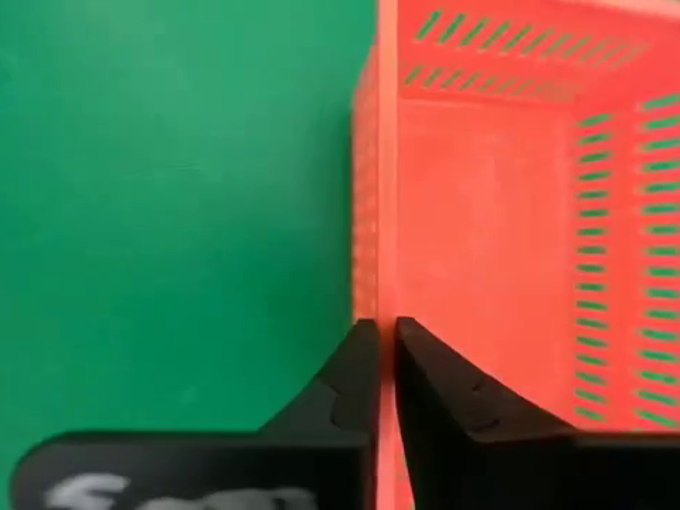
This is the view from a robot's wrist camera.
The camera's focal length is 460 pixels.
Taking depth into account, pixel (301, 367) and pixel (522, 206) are 0.102 meters apart.
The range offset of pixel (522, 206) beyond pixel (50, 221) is 0.029 meters.
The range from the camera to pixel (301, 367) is 0.162 meters.
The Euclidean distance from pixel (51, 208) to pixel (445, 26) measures 0.133 meters.
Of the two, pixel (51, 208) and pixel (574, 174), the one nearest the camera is pixel (51, 208).
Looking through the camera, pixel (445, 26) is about 0.128 meters away.
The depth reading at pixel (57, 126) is 0.146 meters.
